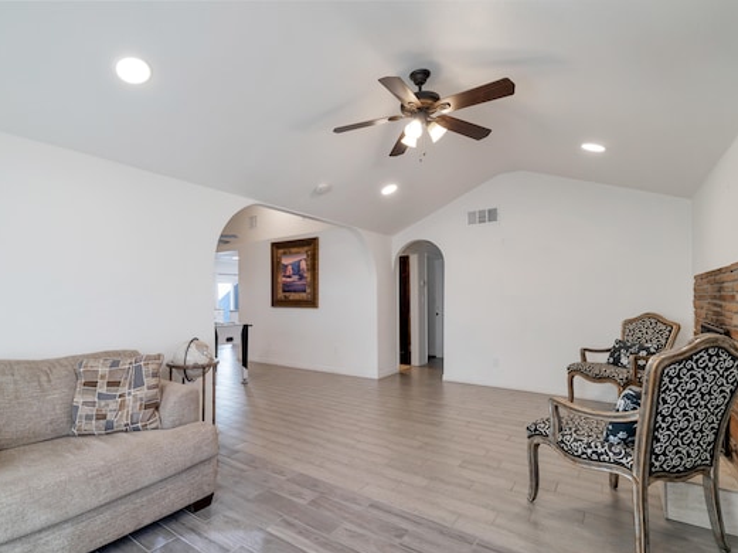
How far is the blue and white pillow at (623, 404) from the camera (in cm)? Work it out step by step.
Endpoints: (629, 385), (619, 444)
Real size ~ 31.0 cm
Size in the image = sqrt((629 - 619)**2 + (444 - 385)**2) = 60 px
Focal length ~ 390 px
Depth = focal length * real size / size in the image = 390 * 31.0 / 60 = 201.5 cm
